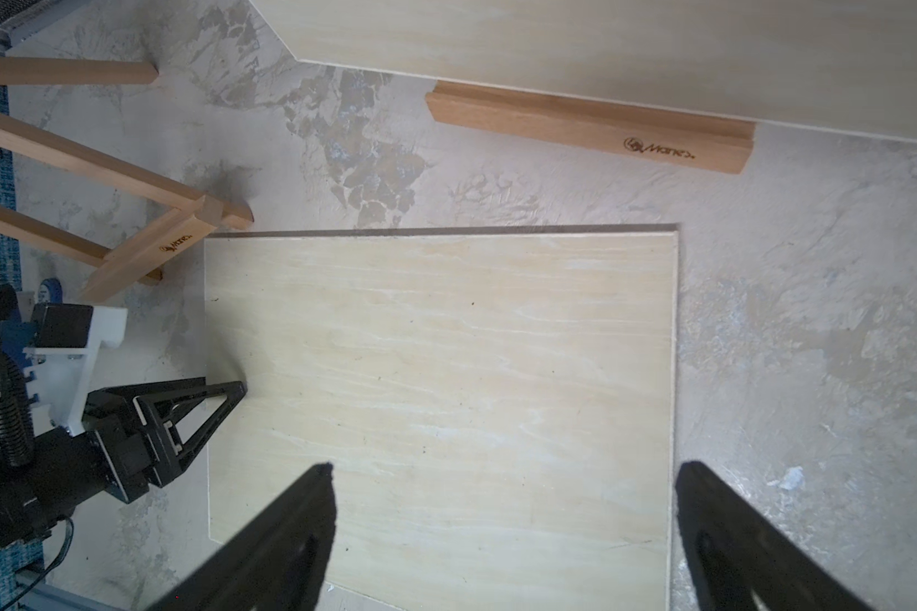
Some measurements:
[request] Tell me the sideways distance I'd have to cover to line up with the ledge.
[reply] 5 centimetres to the right.
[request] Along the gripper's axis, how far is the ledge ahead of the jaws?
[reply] 16 centimetres.
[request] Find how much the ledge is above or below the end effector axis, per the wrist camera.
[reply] 6 centimetres up.
